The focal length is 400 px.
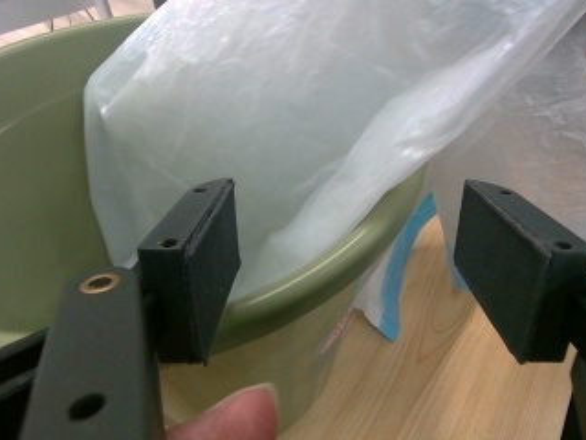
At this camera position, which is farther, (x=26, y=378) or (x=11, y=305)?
(x=11, y=305)

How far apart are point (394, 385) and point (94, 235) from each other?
0.227 m

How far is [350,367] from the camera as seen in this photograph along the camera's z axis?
289 millimetres

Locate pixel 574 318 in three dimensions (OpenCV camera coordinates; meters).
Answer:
(0.054, 0.019, 0.072)

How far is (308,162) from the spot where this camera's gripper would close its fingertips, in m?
0.067

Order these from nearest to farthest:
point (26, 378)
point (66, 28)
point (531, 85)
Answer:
point (26, 378) → point (531, 85) → point (66, 28)

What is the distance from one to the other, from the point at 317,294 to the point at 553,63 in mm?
131

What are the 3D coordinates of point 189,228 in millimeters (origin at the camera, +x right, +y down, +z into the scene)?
(-20, 2, 81)

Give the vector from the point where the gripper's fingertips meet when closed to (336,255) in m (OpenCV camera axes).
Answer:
(0.000, 0.016, 0.018)

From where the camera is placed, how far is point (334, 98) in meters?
0.164

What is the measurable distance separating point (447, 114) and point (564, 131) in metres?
0.064

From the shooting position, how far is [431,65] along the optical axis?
14.9cm

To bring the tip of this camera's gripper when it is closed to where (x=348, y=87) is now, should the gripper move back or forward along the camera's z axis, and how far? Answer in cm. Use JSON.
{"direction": "forward", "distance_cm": 5.5}

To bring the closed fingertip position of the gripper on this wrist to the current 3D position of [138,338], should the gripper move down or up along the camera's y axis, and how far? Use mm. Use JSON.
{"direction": "down", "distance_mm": 22}

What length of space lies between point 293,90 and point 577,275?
0.129 meters

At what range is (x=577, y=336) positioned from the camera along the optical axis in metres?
0.071

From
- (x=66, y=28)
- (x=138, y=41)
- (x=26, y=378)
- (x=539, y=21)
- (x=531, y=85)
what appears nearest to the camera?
(x=26, y=378)

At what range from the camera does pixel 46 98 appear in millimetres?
225

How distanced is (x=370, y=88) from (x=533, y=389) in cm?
24.9

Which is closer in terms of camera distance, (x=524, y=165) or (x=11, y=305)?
(x=524, y=165)

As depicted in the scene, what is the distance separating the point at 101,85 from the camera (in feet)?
0.650

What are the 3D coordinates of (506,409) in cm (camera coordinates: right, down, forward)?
(14.7, 13.1, 26.1)

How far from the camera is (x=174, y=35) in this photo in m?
0.186

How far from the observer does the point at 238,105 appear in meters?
0.175

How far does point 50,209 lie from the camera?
9.32 inches

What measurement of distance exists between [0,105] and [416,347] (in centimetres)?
29.8

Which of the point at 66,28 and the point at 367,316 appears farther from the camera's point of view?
the point at 367,316
